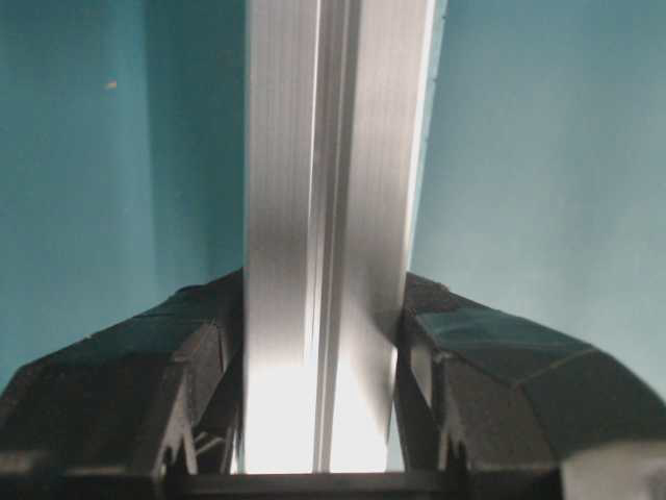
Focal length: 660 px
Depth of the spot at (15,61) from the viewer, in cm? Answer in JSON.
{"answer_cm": 22.3}
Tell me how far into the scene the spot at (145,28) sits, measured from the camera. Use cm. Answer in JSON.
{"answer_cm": 21.9}
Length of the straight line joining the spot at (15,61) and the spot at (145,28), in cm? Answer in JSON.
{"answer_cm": 4.7}
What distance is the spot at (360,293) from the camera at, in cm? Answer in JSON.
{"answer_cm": 12.2}
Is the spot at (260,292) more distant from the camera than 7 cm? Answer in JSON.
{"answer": true}
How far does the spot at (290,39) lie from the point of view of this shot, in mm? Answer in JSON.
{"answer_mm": 109}
